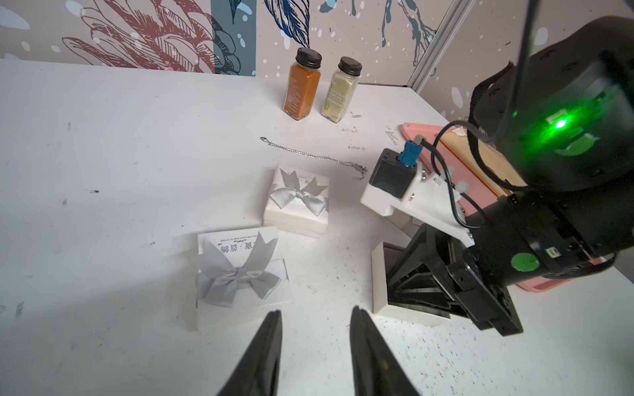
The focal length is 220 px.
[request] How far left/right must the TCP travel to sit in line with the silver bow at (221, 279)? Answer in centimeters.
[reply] Left: 7.7cm
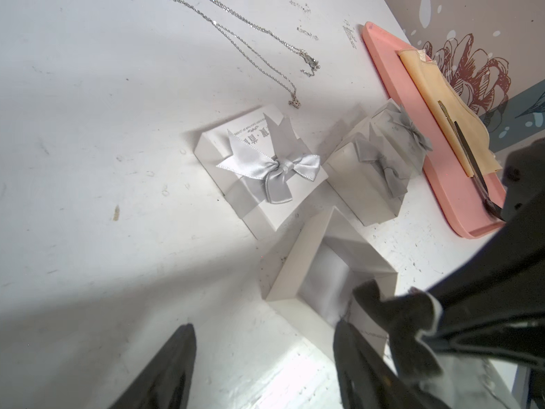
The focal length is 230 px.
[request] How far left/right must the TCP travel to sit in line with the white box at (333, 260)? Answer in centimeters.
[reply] Right: 5.8cm
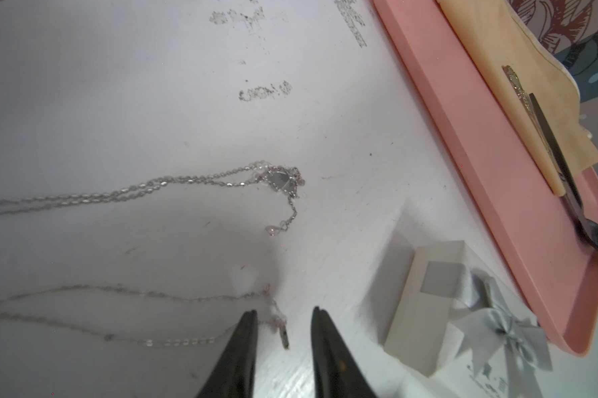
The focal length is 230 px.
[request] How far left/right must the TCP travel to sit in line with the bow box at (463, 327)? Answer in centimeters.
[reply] Right: 9.2cm
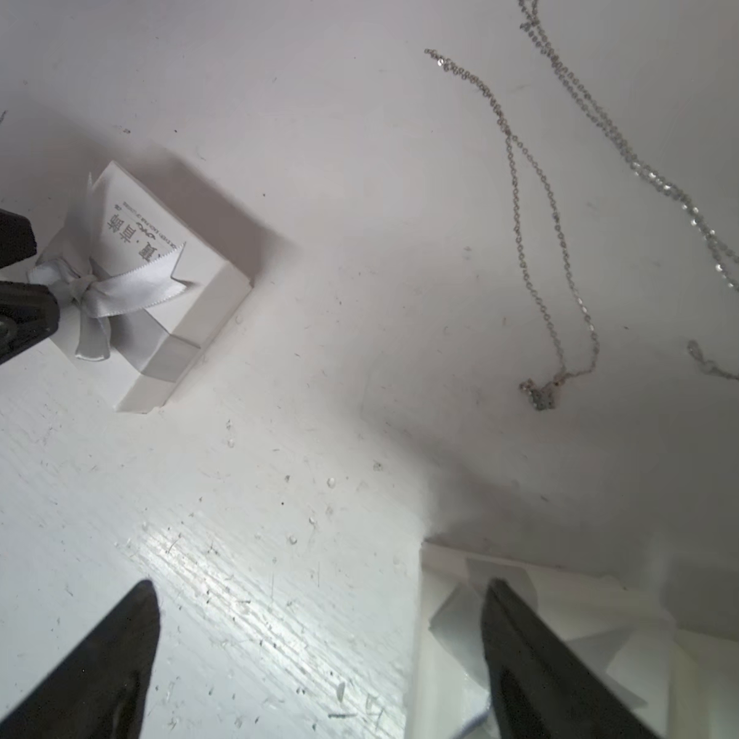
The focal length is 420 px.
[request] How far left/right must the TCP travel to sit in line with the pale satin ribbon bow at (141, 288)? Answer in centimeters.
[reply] Left: 7.5cm
